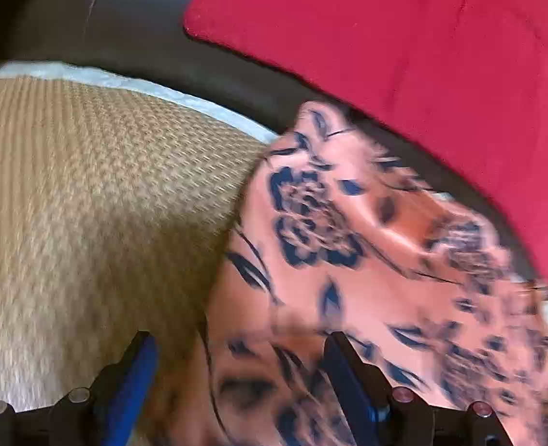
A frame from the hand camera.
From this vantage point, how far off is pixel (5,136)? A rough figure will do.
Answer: 14 centimetres
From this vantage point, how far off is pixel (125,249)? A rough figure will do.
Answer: 14 centimetres
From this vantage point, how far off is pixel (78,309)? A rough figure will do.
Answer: 11 centimetres
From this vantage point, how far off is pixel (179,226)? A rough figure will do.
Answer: 16 centimetres
